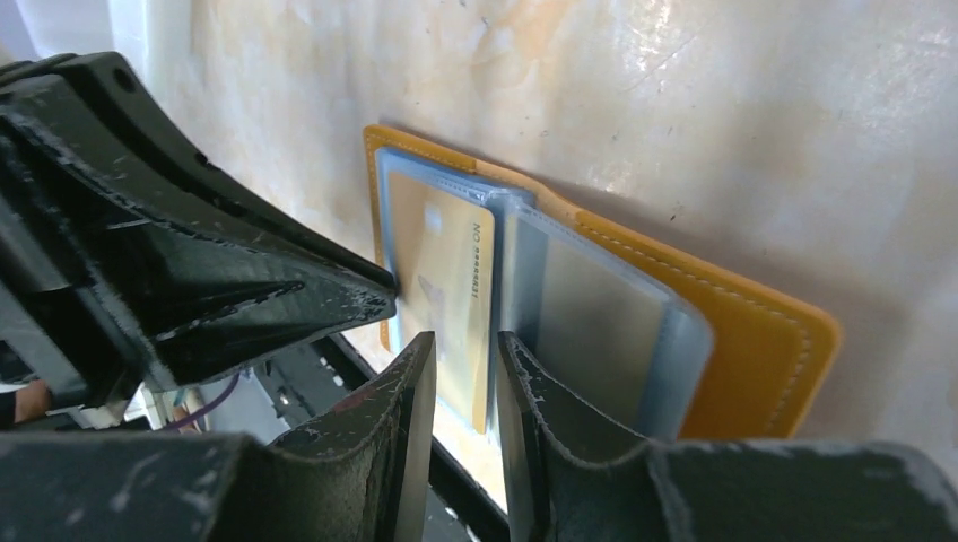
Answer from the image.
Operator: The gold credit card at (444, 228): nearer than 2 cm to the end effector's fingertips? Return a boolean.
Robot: False
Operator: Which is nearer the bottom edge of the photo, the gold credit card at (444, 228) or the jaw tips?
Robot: The jaw tips
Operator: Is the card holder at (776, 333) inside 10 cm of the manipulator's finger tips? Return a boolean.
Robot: True
